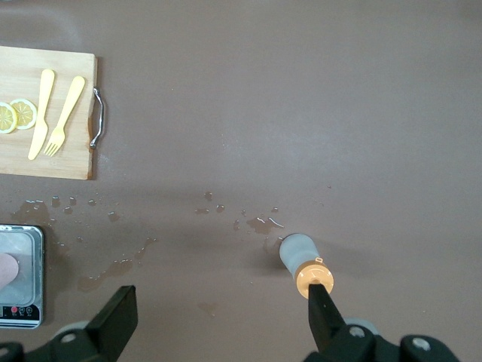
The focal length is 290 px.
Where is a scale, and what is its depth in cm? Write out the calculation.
Pixel: (20, 241)
Edge pixels: (21, 225), (21, 327)
Size in pixels = 327 - 225 = 102 px
Actual size ~ 20.3 cm
Distance from the camera = focal length * actual size / size in pixels = 290 * 20.3 / 102 = 57.7 cm
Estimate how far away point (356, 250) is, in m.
0.57
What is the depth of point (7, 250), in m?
0.55
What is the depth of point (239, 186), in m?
0.57
